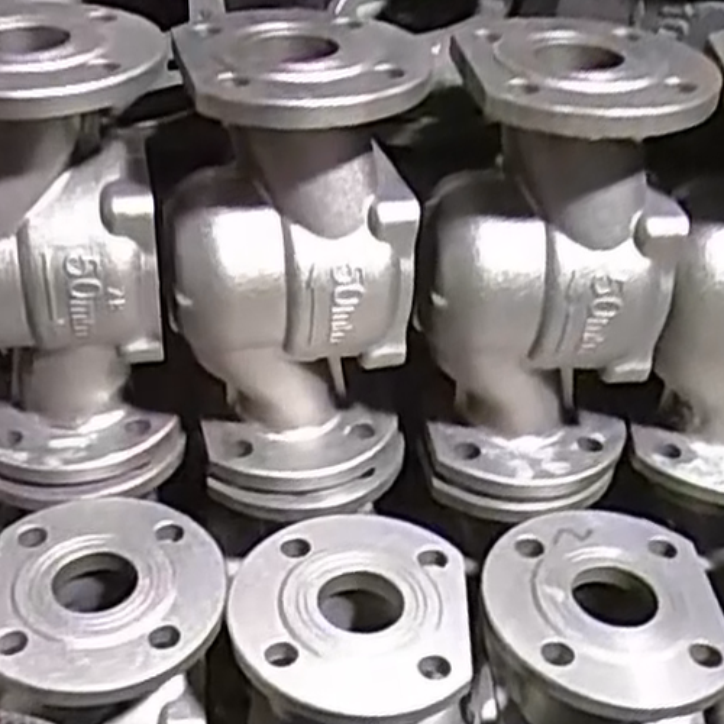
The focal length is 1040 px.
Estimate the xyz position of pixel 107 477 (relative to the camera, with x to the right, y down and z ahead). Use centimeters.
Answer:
(-17.4, 7.9, 69.8)

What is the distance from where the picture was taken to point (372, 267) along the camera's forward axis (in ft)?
2.08

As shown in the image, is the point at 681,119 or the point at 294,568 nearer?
the point at 681,119

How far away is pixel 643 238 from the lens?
62.6 cm

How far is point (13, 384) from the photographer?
73.7cm

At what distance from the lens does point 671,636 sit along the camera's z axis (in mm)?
621

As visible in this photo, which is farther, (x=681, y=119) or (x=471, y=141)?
(x=471, y=141)

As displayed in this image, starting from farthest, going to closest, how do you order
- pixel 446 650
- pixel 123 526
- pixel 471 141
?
pixel 471 141, pixel 123 526, pixel 446 650

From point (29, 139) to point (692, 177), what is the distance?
0.39 metres

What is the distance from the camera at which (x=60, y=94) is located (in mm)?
551

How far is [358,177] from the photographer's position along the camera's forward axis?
2.030 ft

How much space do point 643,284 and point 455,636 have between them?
0.790 feet

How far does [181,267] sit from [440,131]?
221mm

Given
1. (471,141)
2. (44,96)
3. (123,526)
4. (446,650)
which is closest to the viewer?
(44,96)

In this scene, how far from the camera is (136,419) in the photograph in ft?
2.41

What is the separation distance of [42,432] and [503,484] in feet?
1.05

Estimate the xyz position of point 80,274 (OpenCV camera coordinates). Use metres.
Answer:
(-0.170, -0.053, 0.620)

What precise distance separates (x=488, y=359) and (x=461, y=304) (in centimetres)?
5.1

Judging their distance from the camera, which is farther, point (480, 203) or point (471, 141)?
point (471, 141)

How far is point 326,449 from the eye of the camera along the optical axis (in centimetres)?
72.0

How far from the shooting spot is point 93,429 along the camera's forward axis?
730mm

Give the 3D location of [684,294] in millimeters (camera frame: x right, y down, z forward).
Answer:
(198, -41, 653)

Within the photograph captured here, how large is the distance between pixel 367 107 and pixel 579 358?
225 mm
